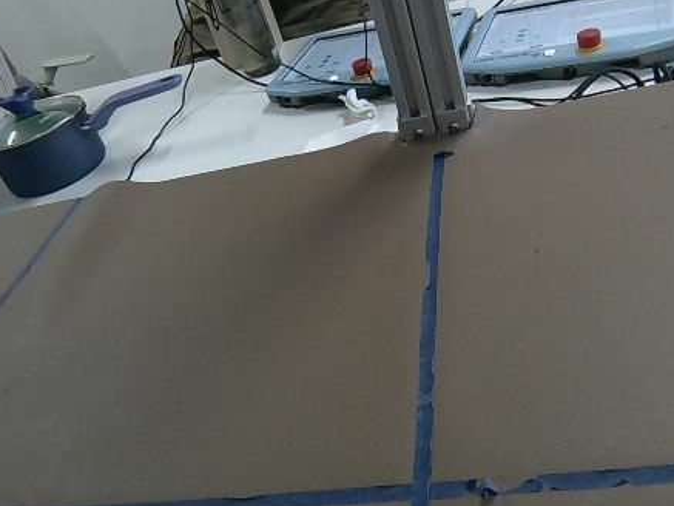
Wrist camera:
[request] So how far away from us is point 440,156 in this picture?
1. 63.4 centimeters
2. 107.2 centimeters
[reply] 1
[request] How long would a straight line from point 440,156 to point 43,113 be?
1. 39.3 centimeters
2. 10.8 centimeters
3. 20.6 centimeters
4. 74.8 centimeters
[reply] 4
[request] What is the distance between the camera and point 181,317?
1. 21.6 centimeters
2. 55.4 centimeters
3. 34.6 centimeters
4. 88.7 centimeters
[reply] 2
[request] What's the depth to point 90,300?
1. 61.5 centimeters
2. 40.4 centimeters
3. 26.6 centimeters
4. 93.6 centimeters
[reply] 1
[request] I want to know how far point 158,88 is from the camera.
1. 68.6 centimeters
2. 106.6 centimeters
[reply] 2
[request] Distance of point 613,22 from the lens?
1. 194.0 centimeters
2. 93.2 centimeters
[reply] 2
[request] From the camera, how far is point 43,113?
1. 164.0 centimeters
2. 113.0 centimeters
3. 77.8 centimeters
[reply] 2
